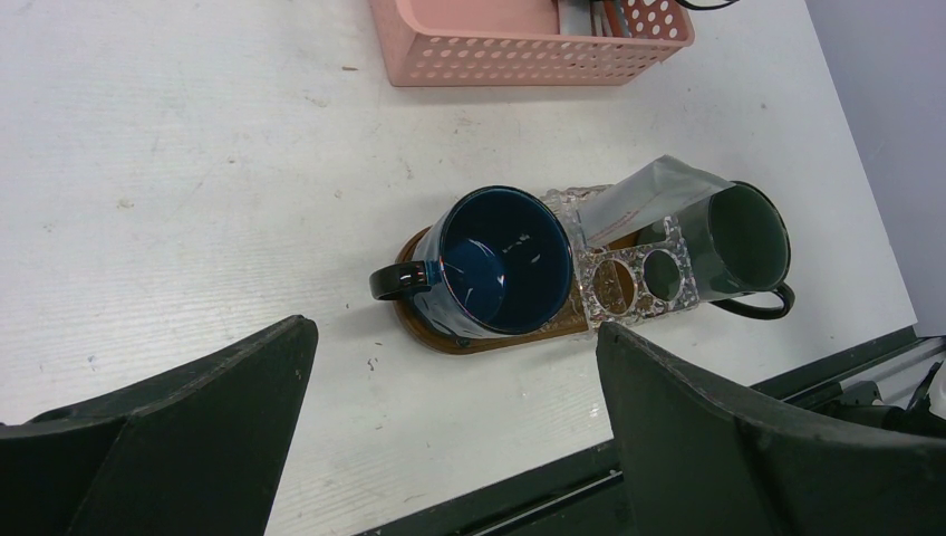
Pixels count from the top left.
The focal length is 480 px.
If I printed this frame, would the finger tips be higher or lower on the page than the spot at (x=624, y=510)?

higher

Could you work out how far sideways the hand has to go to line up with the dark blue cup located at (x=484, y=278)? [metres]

right 0.014 m

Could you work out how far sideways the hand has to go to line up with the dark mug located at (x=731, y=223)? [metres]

right 0.230 m

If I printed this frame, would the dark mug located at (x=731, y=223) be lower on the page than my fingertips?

no

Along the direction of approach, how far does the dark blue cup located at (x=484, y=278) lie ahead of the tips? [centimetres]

14.6 cm

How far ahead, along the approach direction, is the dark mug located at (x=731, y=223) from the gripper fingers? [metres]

0.220 m

